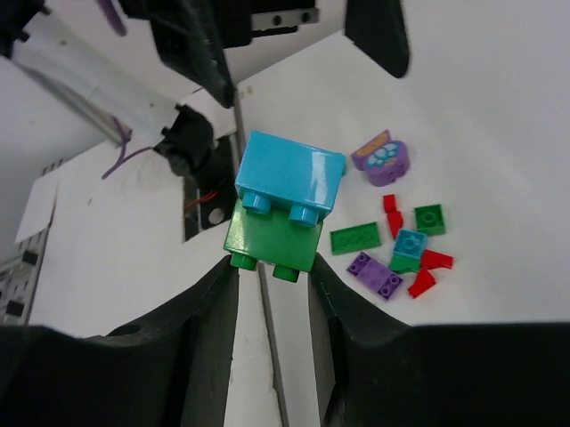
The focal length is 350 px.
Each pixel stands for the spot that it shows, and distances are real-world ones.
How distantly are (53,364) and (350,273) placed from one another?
1.390 ft

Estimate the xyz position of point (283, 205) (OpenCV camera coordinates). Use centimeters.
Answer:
(-0.1, -0.3, 12.0)

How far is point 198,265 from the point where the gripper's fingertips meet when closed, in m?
0.433

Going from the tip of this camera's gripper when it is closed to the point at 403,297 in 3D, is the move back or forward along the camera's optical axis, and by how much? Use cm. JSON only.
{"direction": "forward", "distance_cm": 25.3}

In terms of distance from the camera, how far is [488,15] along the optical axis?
564mm

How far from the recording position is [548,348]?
33 mm

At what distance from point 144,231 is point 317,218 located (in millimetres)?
605

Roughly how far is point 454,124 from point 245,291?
1.227 feet

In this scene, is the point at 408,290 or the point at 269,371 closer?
the point at 408,290

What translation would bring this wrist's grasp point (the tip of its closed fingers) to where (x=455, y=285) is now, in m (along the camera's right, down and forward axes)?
(0.191, 0.057, 0.237)

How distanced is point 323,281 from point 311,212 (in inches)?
0.89

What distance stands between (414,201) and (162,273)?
40.9 centimetres

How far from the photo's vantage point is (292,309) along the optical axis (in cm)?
45.4

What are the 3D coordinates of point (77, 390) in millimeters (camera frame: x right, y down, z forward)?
(-25, 21, 41)

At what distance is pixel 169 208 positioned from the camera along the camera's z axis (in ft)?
2.160

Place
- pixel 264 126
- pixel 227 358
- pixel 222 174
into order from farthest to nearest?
pixel 264 126 > pixel 222 174 > pixel 227 358

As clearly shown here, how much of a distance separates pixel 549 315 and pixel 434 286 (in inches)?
4.20

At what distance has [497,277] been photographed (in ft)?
1.221

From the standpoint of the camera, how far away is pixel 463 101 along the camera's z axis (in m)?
0.501

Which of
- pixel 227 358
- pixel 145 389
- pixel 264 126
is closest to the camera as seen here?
pixel 145 389

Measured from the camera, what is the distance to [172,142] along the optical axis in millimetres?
504

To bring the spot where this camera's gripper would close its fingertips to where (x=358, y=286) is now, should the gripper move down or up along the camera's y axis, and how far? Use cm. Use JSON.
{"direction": "down", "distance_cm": 6.7}

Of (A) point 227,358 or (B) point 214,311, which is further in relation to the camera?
(A) point 227,358

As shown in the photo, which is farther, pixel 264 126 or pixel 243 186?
pixel 264 126

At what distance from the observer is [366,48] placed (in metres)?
0.205

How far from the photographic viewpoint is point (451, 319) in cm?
37.0

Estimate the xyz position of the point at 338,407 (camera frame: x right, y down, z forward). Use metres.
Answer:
(0.011, 0.041, 0.074)
